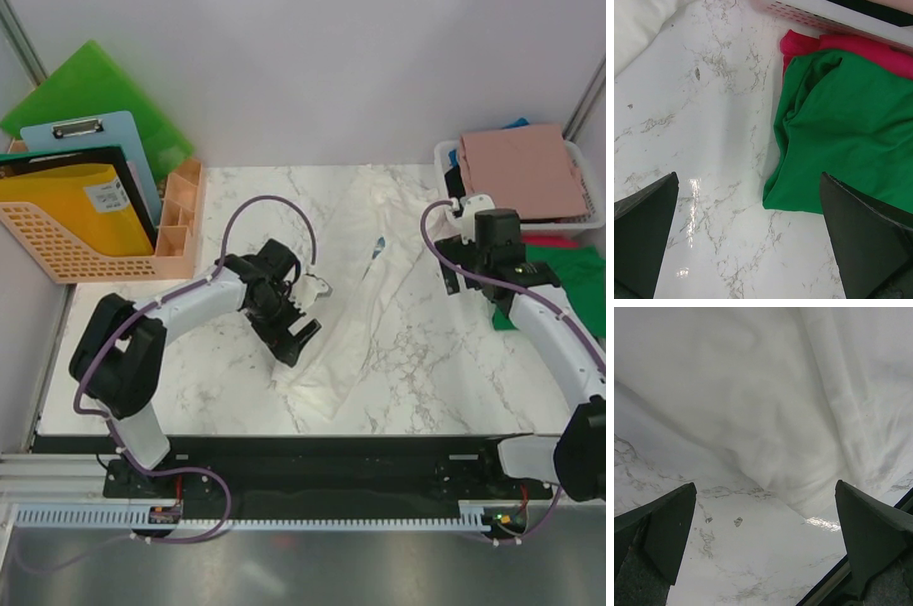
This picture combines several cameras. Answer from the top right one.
The remaining forward travel before the fingers are even with the green t-shirt @ <861, 132> is 125 millimeters.
The gap from the gripper tips to the red t-shirt @ <868, 52> is around 239 millimeters.
I need to move sideways to line up with the green t-shirt @ <861, 132>, and the move is 136 millimeters to the right.
